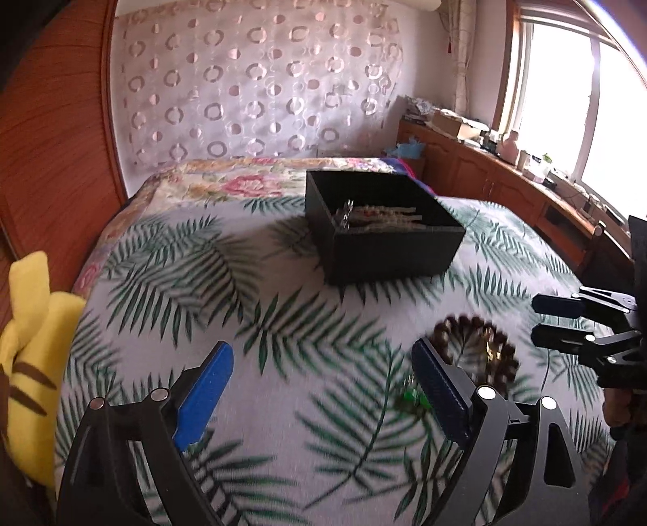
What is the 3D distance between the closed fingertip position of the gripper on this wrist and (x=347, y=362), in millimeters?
44

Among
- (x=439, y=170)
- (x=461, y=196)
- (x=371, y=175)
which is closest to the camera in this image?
(x=371, y=175)

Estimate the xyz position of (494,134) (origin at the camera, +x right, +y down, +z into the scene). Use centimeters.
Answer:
(127.6, -104.8, 130.2)

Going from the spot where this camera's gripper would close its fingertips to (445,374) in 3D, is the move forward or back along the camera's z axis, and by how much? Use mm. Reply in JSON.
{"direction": "back", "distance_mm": 50}

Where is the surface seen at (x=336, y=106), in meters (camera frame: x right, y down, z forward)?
(0.111, -1.380, 1.693)

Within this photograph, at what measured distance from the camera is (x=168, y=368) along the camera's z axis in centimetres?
14.1

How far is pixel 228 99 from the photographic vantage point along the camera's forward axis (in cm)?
143.6

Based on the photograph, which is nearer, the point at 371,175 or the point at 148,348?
the point at 148,348

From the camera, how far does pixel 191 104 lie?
4.475 ft

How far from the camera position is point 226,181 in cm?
104.8

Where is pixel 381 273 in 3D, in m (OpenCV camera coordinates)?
(0.050, -0.002, 0.211)

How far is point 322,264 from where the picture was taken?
0.741ft

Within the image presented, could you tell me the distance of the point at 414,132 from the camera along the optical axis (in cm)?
175.9

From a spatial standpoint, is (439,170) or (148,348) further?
(439,170)

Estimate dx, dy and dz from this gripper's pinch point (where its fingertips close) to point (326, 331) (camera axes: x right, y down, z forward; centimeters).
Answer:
(0.3, 0.6, 4.9)

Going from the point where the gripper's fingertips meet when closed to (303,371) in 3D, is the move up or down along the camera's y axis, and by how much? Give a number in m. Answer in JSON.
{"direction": "down", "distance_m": 0.028}

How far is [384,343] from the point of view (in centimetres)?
17.5

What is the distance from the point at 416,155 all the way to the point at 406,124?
1.389 feet

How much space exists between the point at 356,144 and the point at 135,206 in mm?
1804

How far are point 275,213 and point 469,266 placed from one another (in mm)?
238

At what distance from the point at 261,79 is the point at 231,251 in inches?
74.54

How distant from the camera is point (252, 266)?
223mm

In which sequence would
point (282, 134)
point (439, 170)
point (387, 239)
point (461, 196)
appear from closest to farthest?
point (387, 239) → point (461, 196) → point (439, 170) → point (282, 134)

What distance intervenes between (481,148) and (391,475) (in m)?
1.947

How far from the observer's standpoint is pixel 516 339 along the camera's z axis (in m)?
0.179

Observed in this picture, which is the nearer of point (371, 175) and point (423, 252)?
point (423, 252)

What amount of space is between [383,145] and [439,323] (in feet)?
7.408
